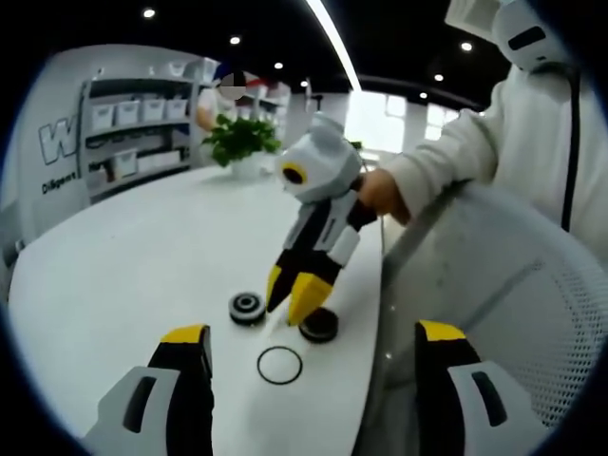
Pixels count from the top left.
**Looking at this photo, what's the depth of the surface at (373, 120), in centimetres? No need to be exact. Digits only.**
426

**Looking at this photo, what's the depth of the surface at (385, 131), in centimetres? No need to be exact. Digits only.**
427

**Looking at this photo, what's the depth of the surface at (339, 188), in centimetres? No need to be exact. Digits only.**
20

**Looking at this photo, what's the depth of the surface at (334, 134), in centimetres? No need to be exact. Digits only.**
17

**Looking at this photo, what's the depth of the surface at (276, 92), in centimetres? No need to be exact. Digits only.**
352

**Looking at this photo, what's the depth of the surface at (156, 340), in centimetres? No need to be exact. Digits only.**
16

